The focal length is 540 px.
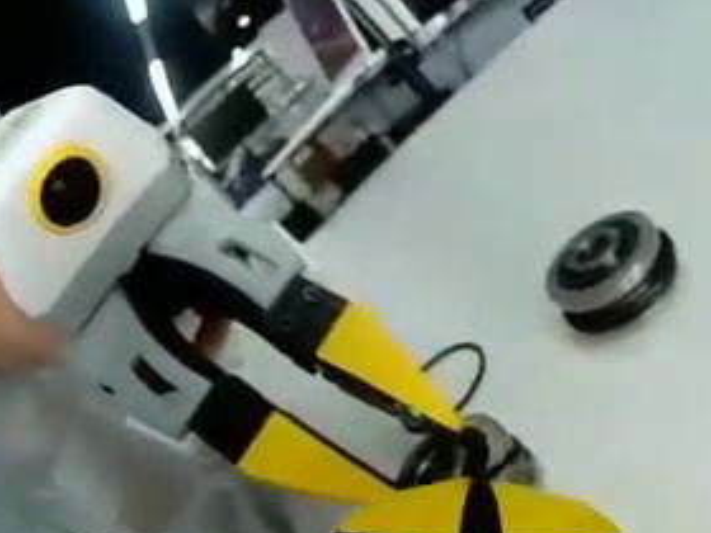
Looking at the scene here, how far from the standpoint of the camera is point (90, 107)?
0.156 metres

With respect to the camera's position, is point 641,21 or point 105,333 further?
point 641,21

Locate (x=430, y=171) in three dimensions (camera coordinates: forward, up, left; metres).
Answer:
(0.488, 0.088, -0.068)

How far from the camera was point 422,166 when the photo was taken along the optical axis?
522mm

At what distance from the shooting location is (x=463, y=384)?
0.653ft

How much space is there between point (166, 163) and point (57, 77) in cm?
395.4

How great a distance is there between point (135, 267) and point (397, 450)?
12.1cm

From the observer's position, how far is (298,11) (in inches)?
37.74

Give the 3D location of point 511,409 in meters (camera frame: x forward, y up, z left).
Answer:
(0.166, -0.048, -0.049)

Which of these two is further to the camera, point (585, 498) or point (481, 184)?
point (481, 184)

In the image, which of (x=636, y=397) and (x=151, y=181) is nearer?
(x=636, y=397)

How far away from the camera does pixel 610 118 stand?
27.3 centimetres

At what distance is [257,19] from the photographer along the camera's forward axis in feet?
14.726

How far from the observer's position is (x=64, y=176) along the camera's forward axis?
153 millimetres

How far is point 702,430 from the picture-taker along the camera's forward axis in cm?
10.4

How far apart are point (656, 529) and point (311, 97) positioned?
13.844ft

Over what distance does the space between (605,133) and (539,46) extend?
37.4 cm

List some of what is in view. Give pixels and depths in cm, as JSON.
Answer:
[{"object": "held wheel", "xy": [496, 455], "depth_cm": 13.2}]
